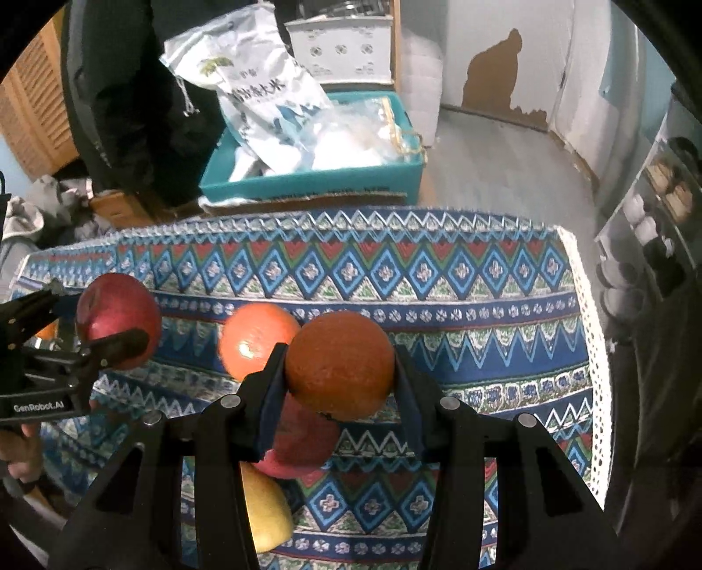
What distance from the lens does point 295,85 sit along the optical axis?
1.327 ft

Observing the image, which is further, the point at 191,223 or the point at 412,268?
the point at 191,223

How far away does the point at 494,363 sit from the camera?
0.651ft

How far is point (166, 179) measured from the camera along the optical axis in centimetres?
52.9

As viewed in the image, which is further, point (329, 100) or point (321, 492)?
point (329, 100)

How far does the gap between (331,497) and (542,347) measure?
21.9 cm

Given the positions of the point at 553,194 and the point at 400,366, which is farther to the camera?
the point at 553,194

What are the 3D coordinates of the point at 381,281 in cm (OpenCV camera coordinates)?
(3.9, -0.2, 24.5)

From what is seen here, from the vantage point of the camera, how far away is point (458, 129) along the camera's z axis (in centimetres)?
103.5

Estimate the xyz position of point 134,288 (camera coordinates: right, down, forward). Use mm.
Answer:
(-143, 3, 149)

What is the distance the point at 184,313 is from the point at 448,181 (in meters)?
0.898

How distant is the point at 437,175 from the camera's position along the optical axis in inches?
34.14

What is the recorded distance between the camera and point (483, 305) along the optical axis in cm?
22.3

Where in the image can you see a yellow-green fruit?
(263, 513)

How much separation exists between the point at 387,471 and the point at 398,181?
0.357 metres

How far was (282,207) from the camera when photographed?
40.0 centimetres

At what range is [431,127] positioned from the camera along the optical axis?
0.849m

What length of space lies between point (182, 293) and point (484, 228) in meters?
0.322
